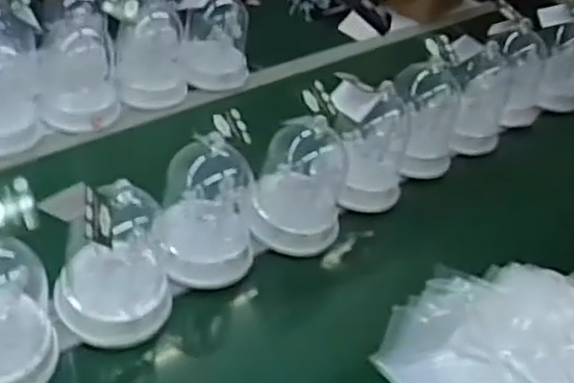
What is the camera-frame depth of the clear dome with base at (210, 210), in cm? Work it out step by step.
Edges: (204, 134), (206, 290)
Real size across the view: about 22.5 cm
Size in pixels = sqrt((206 - 204)^2 + (290 - 134)^2) = 156 px
Focal length: about 720 px
Distance = focal length * real size / size in pixels = 720 * 22.5 / 156 = 103.8 cm
